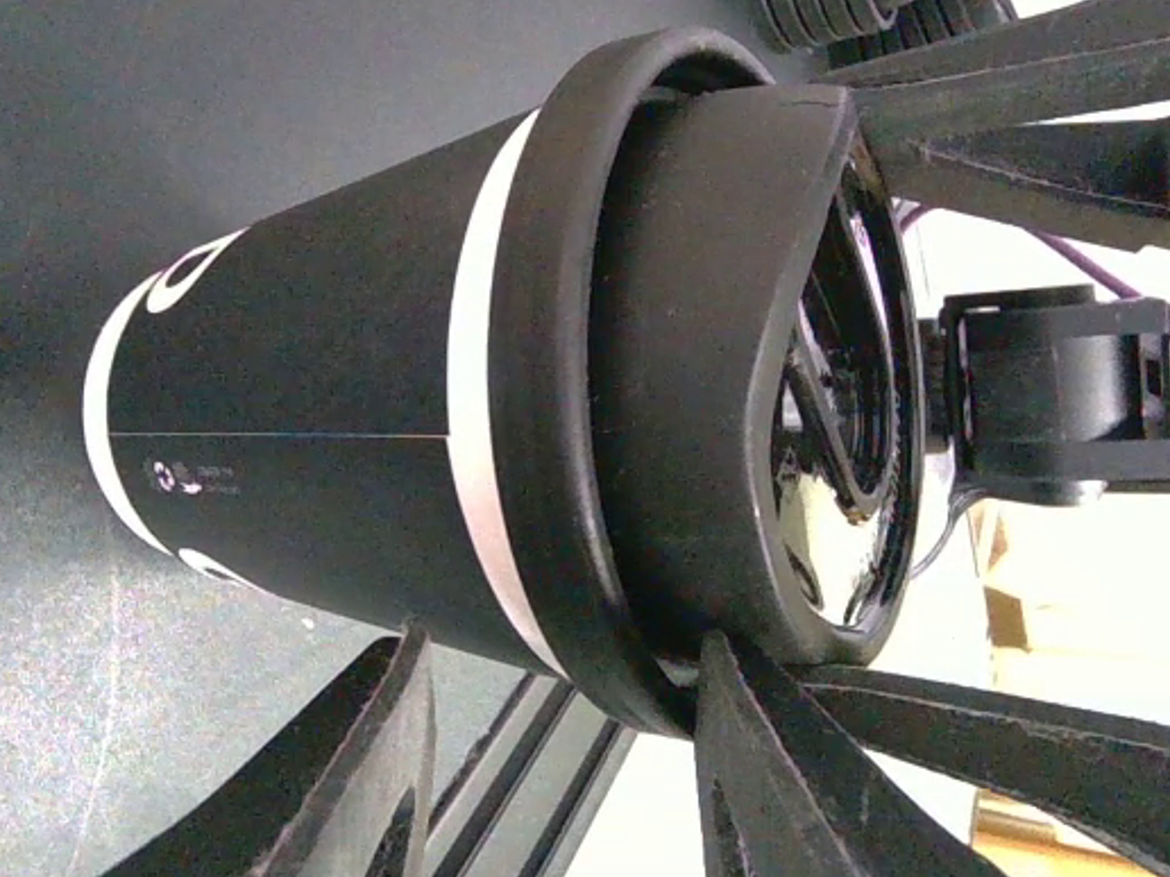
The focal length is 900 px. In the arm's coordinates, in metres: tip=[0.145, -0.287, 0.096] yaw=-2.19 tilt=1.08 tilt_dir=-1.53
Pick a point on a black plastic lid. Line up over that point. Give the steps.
Black plastic lid: at (715, 350)
Spot straight below the gripper: (564, 685)
Error right in the image ≈ -0.009 m (as if seen from straight overhead; perspective puts the point's pixel right of the landing spot)
Error up in the image ≈ 0.033 m
Image right, in the arm's axes = (cos(yaw), sin(yaw)) = (cos(-2.19), sin(-2.19)) = (-0.580, -0.814)
Image up, in the arm's axes = (-sin(yaw), cos(yaw)) = (0.814, -0.580)
Move = error right * image right + error up * image up = -0.009 * (-0.580, -0.814) + 0.033 * (0.814, -0.580) = (0.032, -0.012) m
Goal = tip + move = (0.145, -0.287) + (0.032, -0.012) = (0.177, -0.299) m
Length of the move = sqrt(0.032^2 + (-0.012)^2) = 0.034 m
Lined up already (within 0.02 m)? 0.034 >= 0.02, so no
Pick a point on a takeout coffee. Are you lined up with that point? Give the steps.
Takeout coffee: at (304, 418)
Spot straight below the gripper: (564, 685)
Error right in the image ≈ -0.014 m
Error up in the image ≈ 0.028 m
Image right, in the arm's axes = (cos(yaw), sin(yaw)) = (cos(-2.19), sin(-2.19)) = (-0.580, -0.814)
Image up, in the arm's axes = (-sin(yaw), cos(yaw)) = (0.814, -0.580)
Move = error right * image right + error up * image up = -0.014 * (-0.580, -0.814) + 0.028 * (0.814, -0.580) = (0.031, -0.005) m
Goal = tip + move = (0.145, -0.287) + (0.031, -0.005) = (0.176, -0.292) m
Length of the move = sqrt(0.031^2 + (-0.005)^2) = 0.031 m
Lined up (within 0.02 m)? 0.031 >= 0.02, so no
